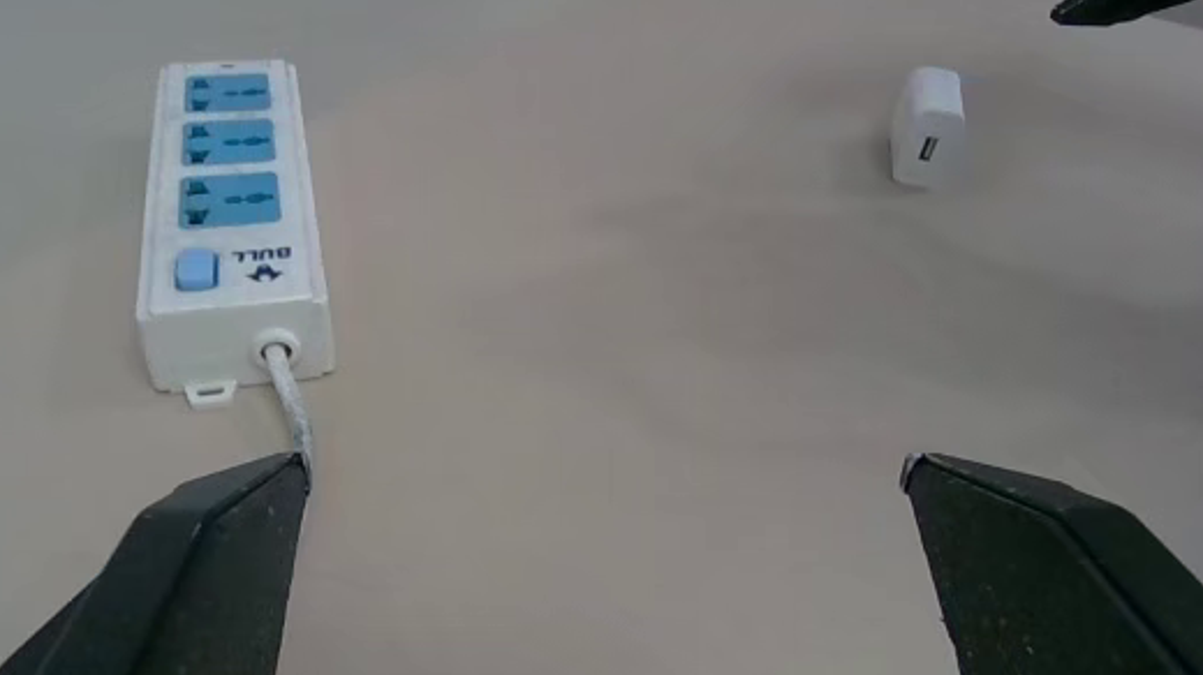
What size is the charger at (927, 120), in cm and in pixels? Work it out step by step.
Actual span: about 5.4 cm
Opposite edges: (927, 68), (927, 188)
Span in the image = 188 - 68 = 120 px
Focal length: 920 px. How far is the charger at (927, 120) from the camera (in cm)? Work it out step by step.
Depth = focal length * actual span / span in the image = 920 * 5.4 / 120 = 41.4 cm
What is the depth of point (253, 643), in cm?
8.4
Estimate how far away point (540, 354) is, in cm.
31.0
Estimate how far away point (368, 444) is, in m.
0.274
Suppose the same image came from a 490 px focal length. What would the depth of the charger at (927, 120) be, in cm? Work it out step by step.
Depth = focal length * actual span / span in the image = 490 * 5.4 / 120 = 22.1 cm
